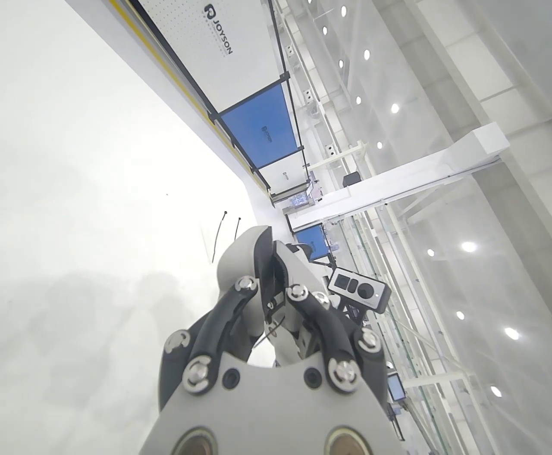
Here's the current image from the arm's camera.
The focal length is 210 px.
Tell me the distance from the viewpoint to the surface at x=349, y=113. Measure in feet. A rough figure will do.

15 feet

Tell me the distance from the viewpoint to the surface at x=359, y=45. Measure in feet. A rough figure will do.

12 feet

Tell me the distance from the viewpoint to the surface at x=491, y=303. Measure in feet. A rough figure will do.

10 feet

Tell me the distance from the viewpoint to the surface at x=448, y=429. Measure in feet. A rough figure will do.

13 feet

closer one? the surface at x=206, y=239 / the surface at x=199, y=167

the surface at x=206, y=239

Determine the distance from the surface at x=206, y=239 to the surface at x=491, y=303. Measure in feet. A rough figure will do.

15 feet

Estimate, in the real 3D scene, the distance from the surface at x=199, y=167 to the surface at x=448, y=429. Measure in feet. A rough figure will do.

22 feet

